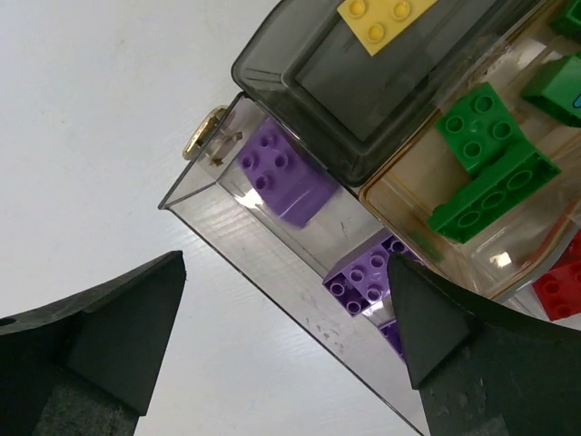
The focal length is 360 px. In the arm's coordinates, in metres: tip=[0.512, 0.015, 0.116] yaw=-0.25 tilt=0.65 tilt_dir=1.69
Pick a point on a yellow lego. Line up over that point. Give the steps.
Yellow lego: pixel (386, 18)
Where the gripper would land: (328, 206)
Gap right in the image: about 0.032 m
Gap up in the image: about 0.109 m
Image right, in the arm's axes = (cos(yaw), sin(yaw)) = (cos(-0.25), sin(-0.25)) = (0.969, -0.247)
Image up, in the arm's axes = (-sin(yaw), cos(yaw)) = (0.247, 0.969)
Move = gap right * image right + gap up * image up = 0.032 * (0.969, -0.247) + 0.109 * (0.247, 0.969) = (0.058, 0.098) m
New position = tip + move = (0.512, 0.015) + (0.058, 0.098) = (0.570, 0.113) m
Length of the move = sqrt(0.058^2 + 0.098^2) = 0.114 m
Already lined up (within 0.02 m)? 0.114 >= 0.02, so no
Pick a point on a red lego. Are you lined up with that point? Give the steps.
Red lego: pixel (563, 282)
Where the gripper would land: (328, 206)
Gap right in the image: about 0.139 m
Gap up in the image: about -0.032 m
Image right, in the arm's axes = (cos(yaw), sin(yaw)) = (cos(-0.25), sin(-0.25)) = (0.969, -0.247)
Image up, in the arm's axes = (-sin(yaw), cos(yaw)) = (0.247, 0.969)
Move = gap right * image right + gap up * image up = 0.139 * (0.969, -0.247) + (-0.032) * (0.247, 0.969) = (0.127, -0.065) m
New position = tip + move = (0.512, 0.015) + (0.127, -0.065) = (0.639, -0.050) m
Length of the move = sqrt(0.127^2 + (-0.065)^2) = 0.143 m
Lined up (within 0.02 m)? 0.143 >= 0.02, so no
